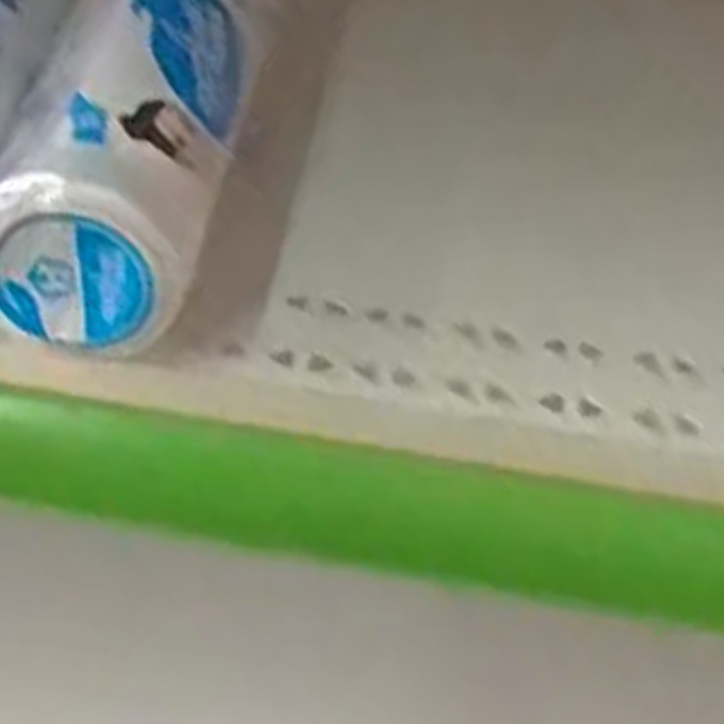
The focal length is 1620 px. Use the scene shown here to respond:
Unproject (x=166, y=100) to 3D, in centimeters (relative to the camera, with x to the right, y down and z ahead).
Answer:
(-5.2, -6.9, 42.5)

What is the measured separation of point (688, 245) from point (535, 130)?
0.109m

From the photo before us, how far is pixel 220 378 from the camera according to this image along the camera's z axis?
1.421ft

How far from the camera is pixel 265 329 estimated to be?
447mm

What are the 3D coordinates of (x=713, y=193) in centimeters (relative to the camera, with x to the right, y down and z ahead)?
(16.1, -7.8, 75.8)

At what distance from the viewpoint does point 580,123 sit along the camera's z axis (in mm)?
713

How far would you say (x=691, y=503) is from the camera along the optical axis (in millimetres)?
426

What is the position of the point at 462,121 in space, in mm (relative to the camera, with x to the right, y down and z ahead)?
(42, -100, 678)

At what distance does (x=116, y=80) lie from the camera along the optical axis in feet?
1.390

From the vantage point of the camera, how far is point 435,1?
630 millimetres

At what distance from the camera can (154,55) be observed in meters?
0.435

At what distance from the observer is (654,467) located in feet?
1.408

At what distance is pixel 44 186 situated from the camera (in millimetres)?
389
